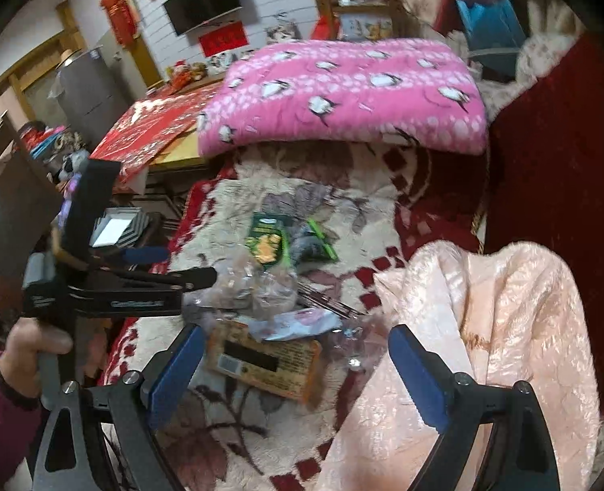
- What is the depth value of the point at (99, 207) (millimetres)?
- 117 mm
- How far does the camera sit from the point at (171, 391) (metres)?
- 0.070 m
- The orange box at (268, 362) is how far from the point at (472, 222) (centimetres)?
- 34.6 cm
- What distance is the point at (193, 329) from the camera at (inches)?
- 4.0 in
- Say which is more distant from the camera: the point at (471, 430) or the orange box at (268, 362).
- The orange box at (268, 362)
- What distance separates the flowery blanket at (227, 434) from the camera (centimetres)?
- 19.1 cm
